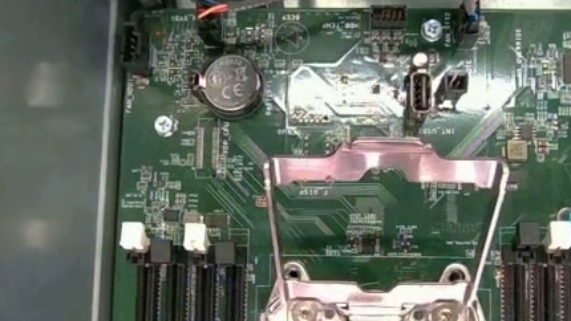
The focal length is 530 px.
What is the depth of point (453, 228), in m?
0.18
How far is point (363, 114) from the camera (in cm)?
18.6
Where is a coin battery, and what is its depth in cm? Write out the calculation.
Position in the image: (226, 85)
Edges: (211, 61), (249, 114)
Size in the image = √((249 - 211)² + (114 - 61)²) = 65 px
Physical size ≈ 2.3 cm
Depth = focal length · physical size / size in the image = 530 · 2.3 / 65 = 18.8 cm
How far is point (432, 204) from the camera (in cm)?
18.2
